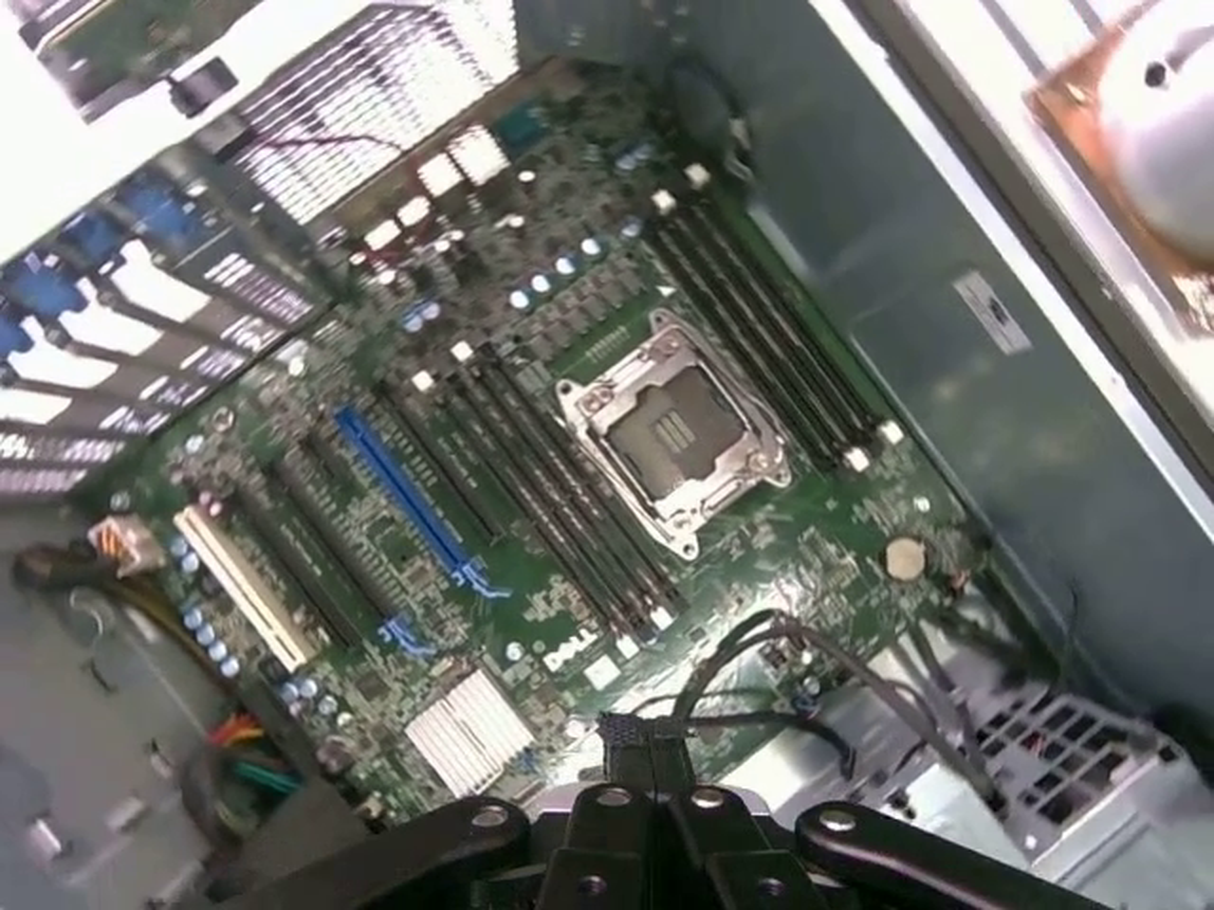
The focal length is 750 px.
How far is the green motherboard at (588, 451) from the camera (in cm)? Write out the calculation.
Physical size ≈ 31.4 cm
Edges: (255, 684), (809, 297)
Size in pixels = √((809 - 255)² + (684 - 297)²) = 676 px
Depth = focal length × physical size / size in pixels = 750 × 31.4 / 676 = 34.8 cm
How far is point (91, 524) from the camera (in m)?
0.34
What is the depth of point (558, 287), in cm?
35.1
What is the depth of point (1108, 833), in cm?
27.9
